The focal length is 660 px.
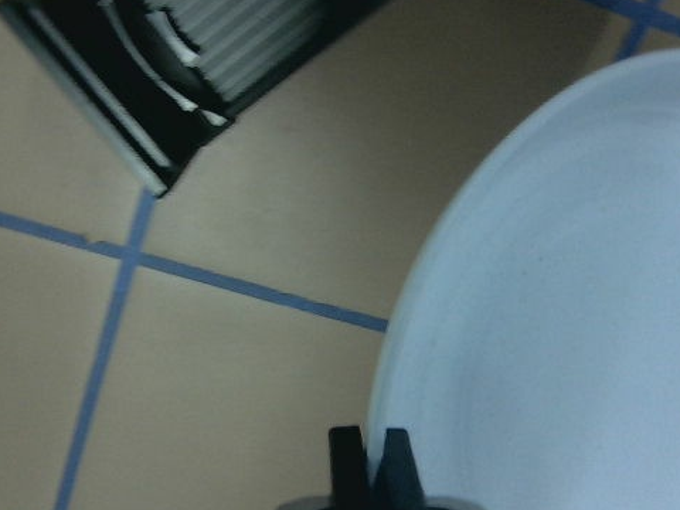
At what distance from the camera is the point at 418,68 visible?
38.4cm

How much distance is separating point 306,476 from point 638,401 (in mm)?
326

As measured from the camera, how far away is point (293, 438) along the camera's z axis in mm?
483

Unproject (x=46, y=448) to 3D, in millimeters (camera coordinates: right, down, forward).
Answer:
(-215, 141, 477)

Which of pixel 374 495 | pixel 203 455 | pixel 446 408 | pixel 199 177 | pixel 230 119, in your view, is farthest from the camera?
pixel 203 455

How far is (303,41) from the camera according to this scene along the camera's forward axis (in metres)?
0.354

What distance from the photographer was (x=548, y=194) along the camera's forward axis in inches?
7.65

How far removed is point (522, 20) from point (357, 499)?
325 millimetres

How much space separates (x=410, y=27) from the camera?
1.230ft

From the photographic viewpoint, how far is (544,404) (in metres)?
0.212

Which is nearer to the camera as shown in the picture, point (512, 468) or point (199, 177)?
point (512, 468)

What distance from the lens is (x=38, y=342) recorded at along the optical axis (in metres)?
0.444

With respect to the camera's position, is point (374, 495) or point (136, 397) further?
point (136, 397)

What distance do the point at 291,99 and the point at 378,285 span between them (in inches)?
5.32

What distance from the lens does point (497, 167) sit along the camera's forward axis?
17.7cm

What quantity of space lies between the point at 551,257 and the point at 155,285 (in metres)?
0.296

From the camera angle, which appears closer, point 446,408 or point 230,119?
point 446,408

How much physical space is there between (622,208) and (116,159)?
29.9 centimetres

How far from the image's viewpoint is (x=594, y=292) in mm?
209

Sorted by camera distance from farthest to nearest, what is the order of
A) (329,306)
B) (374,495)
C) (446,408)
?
(329,306)
(446,408)
(374,495)

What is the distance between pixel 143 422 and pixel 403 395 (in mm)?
341

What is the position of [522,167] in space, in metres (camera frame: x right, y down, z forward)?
(0.051, -0.024, 0.184)

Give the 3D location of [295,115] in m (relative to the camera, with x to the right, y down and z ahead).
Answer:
(-0.027, -0.084, 0.392)
